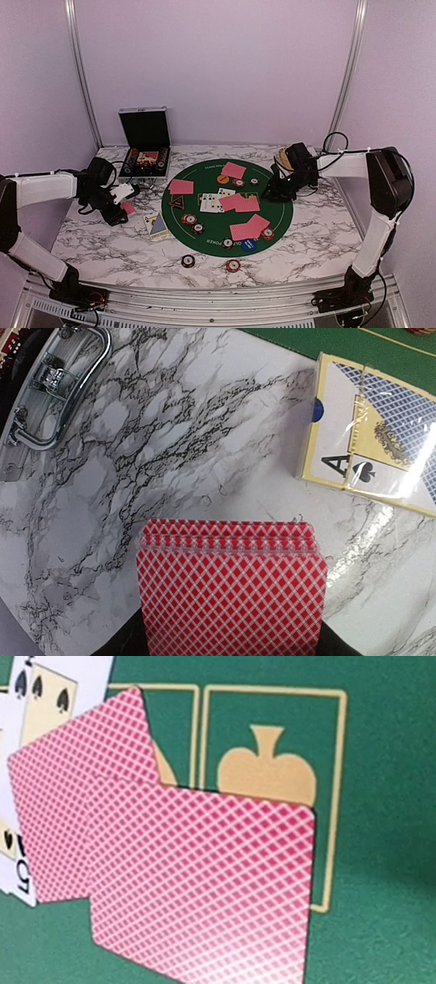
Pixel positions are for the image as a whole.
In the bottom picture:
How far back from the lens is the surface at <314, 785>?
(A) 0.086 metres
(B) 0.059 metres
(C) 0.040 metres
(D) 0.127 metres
D
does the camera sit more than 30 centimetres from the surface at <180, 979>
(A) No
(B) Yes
A
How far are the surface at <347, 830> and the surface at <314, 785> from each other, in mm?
14 millimetres.
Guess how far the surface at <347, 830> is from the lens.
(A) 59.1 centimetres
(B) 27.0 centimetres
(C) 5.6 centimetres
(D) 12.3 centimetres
D
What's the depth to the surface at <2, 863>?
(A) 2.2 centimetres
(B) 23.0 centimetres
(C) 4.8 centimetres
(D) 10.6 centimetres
B
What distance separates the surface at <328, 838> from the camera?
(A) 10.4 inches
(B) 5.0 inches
B
